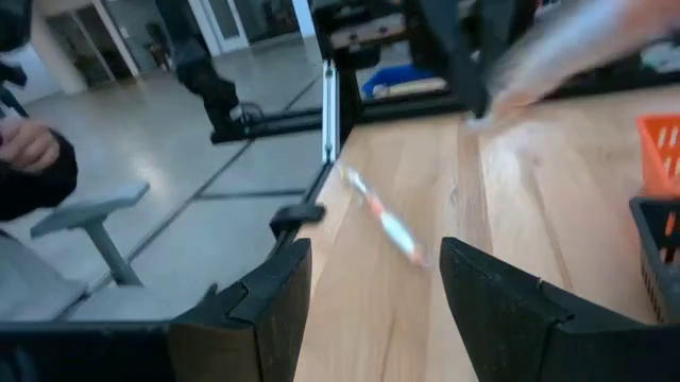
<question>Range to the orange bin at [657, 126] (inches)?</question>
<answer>10.6 inches.</answer>
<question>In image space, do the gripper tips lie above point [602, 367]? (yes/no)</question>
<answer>Yes.</answer>
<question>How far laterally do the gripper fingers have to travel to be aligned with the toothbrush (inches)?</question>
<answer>1.4 inches to the right.</answer>
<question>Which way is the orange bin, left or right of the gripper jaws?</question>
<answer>Right.</answer>
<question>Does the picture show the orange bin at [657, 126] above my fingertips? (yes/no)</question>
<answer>Yes.</answer>
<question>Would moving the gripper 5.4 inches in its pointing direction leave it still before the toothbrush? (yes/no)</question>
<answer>Yes.</answer>
